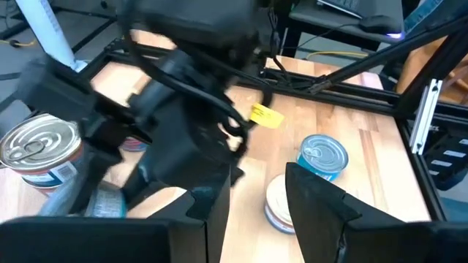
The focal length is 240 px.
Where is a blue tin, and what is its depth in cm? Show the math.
Pixel: (322, 157)
Opposite edges: (301, 143), (344, 167)
Apparent size = √((344 - 301)² + (167 - 143)²) = 49 px
Actual size ≈ 8.2 cm
Depth = focal length · actual size / apparent size = 240 · 8.2 / 49 = 40.2 cm
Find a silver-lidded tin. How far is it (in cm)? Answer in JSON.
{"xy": [41, 152], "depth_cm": 25.8}
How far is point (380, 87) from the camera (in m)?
0.643
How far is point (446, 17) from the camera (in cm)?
42.4
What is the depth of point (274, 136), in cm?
48.2
